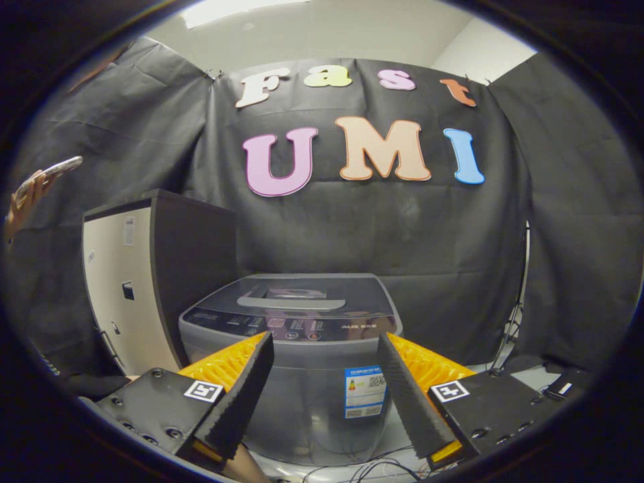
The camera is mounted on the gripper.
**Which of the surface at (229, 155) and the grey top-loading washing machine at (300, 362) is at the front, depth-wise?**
It looks like the grey top-loading washing machine at (300, 362) is nearer.

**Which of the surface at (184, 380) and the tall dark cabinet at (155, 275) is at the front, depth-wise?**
It looks like the surface at (184, 380) is nearer.

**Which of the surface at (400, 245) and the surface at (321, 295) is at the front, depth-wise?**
It looks like the surface at (321, 295) is nearer.

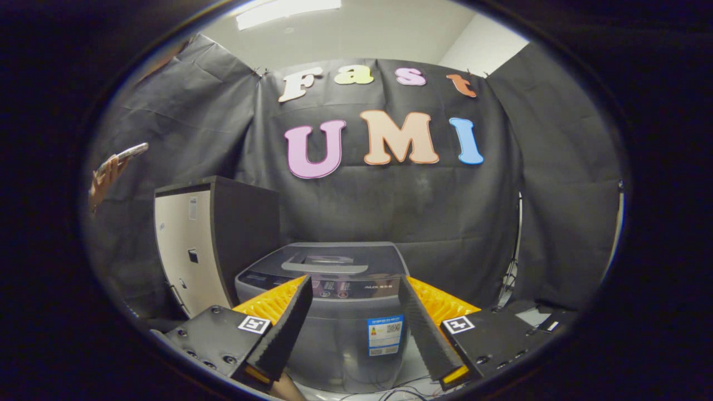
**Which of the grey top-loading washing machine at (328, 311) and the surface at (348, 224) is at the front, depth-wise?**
It looks like the grey top-loading washing machine at (328, 311) is nearer.

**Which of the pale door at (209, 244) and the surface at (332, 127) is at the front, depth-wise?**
It looks like the pale door at (209, 244) is nearer.

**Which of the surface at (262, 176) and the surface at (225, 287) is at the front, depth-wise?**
It looks like the surface at (225, 287) is nearer.

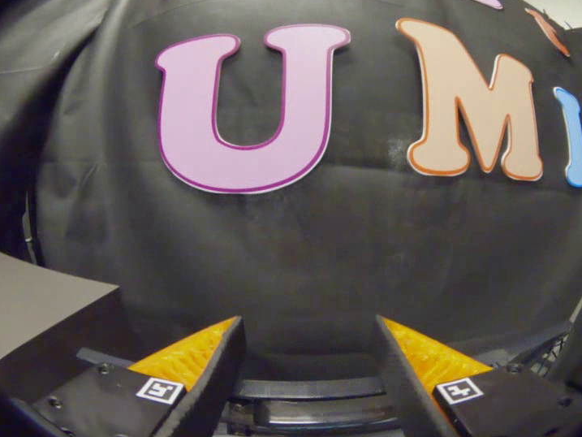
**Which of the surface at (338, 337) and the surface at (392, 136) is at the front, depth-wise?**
It looks like the surface at (392, 136) is nearer.

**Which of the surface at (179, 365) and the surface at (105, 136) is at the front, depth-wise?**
It looks like the surface at (179, 365) is nearer.

